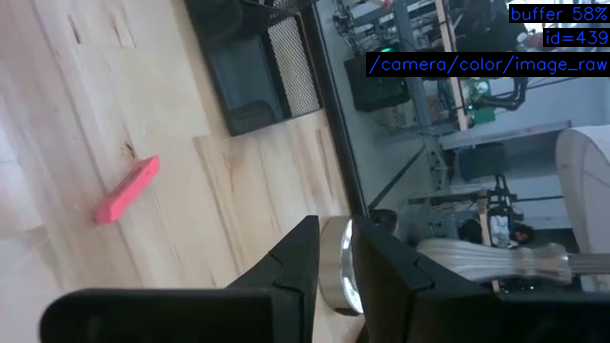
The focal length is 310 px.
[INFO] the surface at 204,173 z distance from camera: 254mm
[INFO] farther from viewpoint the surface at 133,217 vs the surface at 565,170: the surface at 565,170
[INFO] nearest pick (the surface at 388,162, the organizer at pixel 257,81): the organizer at pixel 257,81
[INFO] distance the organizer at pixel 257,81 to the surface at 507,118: 4505mm
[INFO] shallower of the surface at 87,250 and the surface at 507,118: the surface at 87,250
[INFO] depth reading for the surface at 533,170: 3968mm
